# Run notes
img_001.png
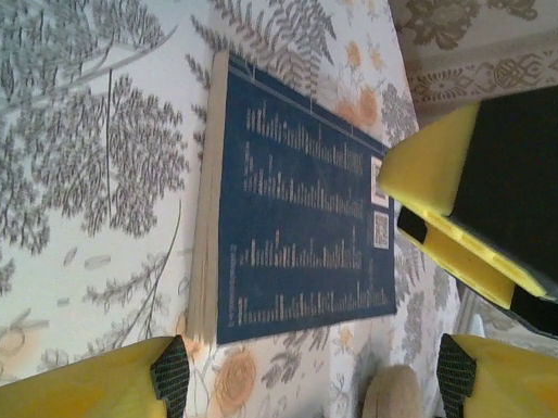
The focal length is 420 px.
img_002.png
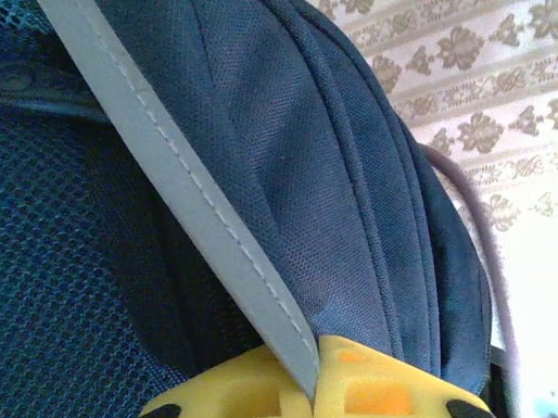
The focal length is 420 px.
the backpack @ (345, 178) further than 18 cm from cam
Nope.

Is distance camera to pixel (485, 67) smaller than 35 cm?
Nope.

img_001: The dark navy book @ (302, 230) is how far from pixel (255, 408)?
Somewhere around 9.1 cm.

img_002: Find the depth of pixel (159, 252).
Maybe 8.9 cm.

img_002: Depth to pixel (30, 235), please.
Somewhere near 8.5 cm.

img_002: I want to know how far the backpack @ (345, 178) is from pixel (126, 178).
Around 5.3 cm.

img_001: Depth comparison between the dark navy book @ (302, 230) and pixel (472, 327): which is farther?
Pixel (472, 327) is further.

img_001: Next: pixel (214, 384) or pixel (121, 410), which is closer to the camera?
The closer one is pixel (121, 410).

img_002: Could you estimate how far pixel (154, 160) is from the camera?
Approximately 7.1 cm.

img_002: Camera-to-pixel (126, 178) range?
Somewhere near 8.9 cm.

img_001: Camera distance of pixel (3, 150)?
12.7 cm.

